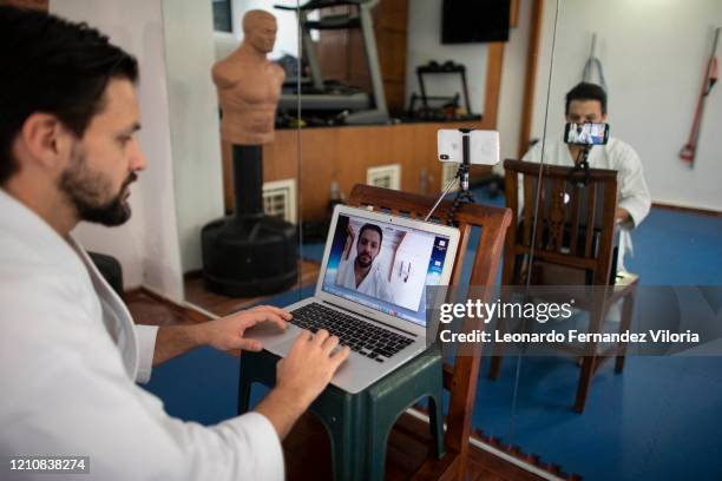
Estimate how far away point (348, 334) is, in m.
1.103
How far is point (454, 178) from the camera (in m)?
1.135
